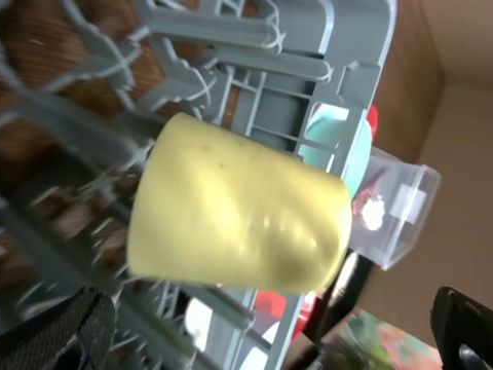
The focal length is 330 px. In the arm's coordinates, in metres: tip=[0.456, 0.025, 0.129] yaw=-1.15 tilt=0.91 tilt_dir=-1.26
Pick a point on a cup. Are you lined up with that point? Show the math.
Cup: pixel (236, 206)
Where the gripper would land if it went straight down: (145, 223)
Offset right in the image ≈ 0.024 m
Offset up in the image ≈ 0.006 m
Image right, in the arm's axes = (cos(yaw), sin(yaw)) = (cos(-1.15), sin(-1.15)) = (0.408, -0.913)
Image up, in the arm's axes = (-sin(yaw), cos(yaw)) = (0.913, 0.408)
Move = offset right · image right + offset up · image up = 0.024 · (0.408, -0.913) + 0.006 · (0.913, 0.408) = (0.015, -0.019) m
Goal = tip + move = (0.456, 0.025) + (0.015, -0.019) = (0.471, 0.006) m
Distance to move = √(0.015² + (-0.019)²) = 0.024 m
Lined up (within 0.02 m)? 0.024 ≥ 0.02, so no
